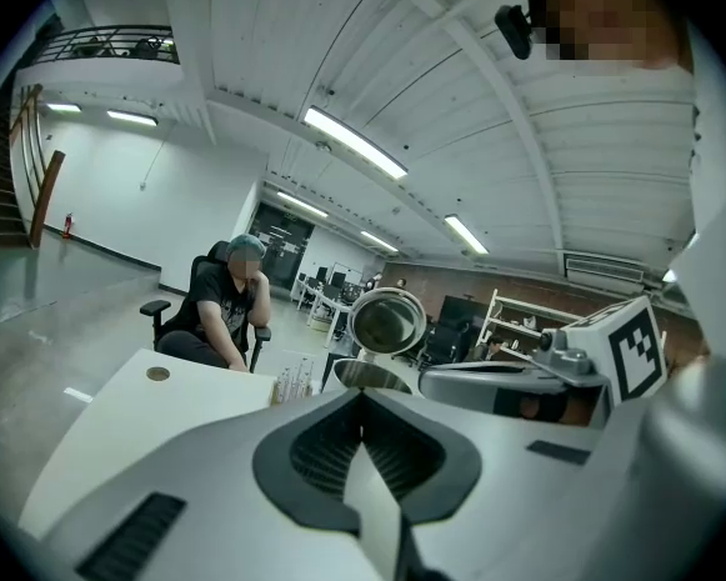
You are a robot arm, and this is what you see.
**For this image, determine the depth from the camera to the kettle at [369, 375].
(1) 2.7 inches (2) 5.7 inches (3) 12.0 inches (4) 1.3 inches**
(3)

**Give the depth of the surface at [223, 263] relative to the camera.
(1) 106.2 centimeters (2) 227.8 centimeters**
(1)

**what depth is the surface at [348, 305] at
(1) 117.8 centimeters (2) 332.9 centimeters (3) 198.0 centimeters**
(2)

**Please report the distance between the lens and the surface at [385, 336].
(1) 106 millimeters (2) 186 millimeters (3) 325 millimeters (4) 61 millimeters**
(3)

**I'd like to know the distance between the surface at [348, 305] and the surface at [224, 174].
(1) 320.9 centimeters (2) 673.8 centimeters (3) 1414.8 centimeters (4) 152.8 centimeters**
(1)

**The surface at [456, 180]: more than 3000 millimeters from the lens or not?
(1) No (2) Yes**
(1)

